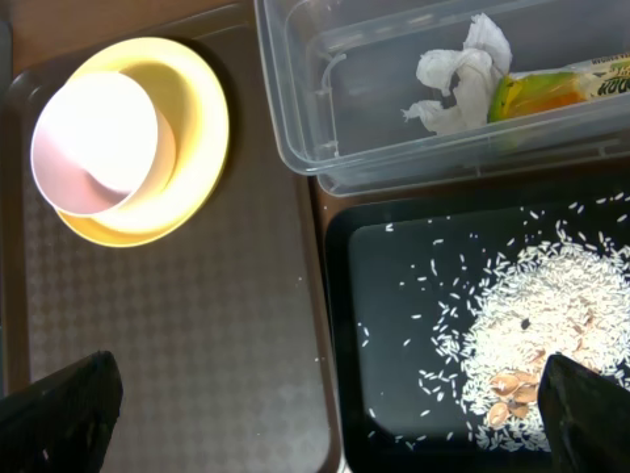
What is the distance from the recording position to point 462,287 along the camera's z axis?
304 mm

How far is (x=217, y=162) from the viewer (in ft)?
1.16

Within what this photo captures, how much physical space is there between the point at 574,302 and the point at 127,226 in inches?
13.95

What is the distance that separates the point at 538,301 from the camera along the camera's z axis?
290 millimetres

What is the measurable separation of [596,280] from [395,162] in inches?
6.42

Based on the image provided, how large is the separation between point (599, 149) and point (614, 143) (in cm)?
1.0

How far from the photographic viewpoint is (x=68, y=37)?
429mm

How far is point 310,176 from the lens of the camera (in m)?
0.34

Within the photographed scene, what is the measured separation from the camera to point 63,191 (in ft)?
1.17

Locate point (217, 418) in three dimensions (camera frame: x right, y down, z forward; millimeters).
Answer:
(-78, 145, 341)

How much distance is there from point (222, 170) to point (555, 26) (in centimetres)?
28.0

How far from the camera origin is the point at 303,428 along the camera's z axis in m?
0.32

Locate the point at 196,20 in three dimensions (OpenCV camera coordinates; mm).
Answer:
(-107, -196, 385)

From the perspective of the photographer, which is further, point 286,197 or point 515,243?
point 286,197

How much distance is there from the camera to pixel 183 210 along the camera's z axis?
14.11 inches

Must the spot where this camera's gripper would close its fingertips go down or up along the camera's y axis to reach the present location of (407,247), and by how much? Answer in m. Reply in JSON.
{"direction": "up", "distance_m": 0.026}

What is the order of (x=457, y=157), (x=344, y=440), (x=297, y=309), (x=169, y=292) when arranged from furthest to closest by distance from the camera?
1. (x=169, y=292)
2. (x=297, y=309)
3. (x=344, y=440)
4. (x=457, y=157)

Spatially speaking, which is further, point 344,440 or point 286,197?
point 286,197

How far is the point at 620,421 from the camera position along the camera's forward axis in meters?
0.07

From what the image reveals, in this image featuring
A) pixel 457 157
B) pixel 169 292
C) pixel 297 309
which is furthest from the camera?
pixel 169 292

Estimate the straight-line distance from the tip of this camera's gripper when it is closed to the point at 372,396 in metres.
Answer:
0.24

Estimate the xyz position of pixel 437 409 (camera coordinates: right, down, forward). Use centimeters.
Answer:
(8.7, 12.2, 30.0)

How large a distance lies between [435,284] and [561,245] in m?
0.09

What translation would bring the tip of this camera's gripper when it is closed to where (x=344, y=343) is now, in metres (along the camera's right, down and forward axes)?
(0.020, 0.045, 0.223)

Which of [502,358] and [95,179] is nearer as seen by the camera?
[502,358]

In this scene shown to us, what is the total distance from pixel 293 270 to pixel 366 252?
0.196 feet

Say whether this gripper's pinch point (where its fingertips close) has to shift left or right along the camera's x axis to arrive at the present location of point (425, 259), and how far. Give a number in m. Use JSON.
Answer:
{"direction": "right", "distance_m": 0.080}
